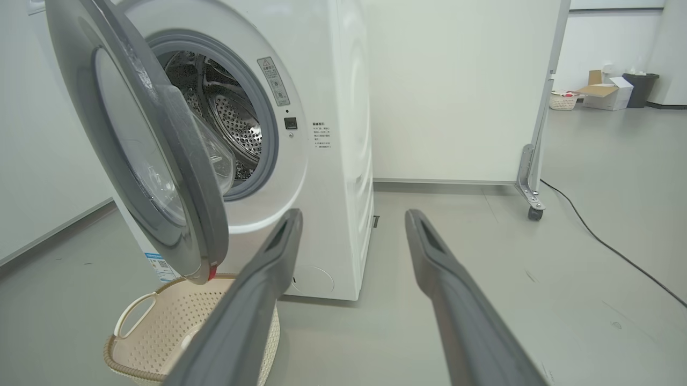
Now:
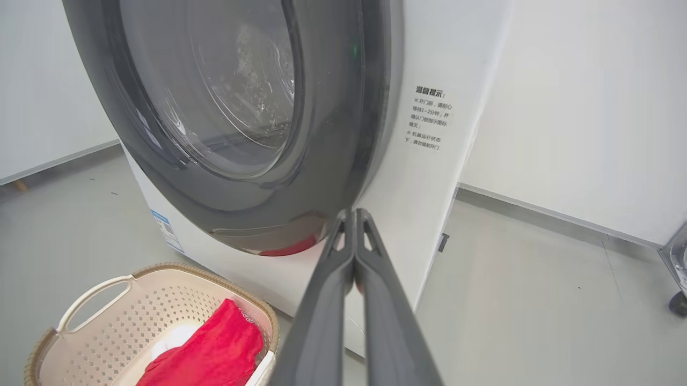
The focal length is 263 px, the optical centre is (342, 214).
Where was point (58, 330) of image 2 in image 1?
[116, 335]
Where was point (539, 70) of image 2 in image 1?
[400, 89]
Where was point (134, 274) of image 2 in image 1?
[156, 291]
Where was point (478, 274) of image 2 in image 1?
[403, 233]
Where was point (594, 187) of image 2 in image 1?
[461, 155]
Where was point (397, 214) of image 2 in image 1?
[324, 187]
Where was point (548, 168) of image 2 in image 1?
[429, 150]
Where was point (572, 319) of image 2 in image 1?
[467, 241]
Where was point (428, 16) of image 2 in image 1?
[307, 94]
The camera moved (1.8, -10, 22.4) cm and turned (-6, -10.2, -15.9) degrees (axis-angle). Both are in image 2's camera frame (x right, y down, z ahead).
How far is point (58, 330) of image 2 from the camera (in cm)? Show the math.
Same point in image 1: (116, 335)
Lens distortion: too large to triangulate
Estimated depth: about 32.7 cm
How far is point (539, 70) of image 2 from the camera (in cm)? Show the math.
Same point in image 1: (400, 89)
Lens distortion: too large to triangulate
Estimated depth: about 62.8 cm
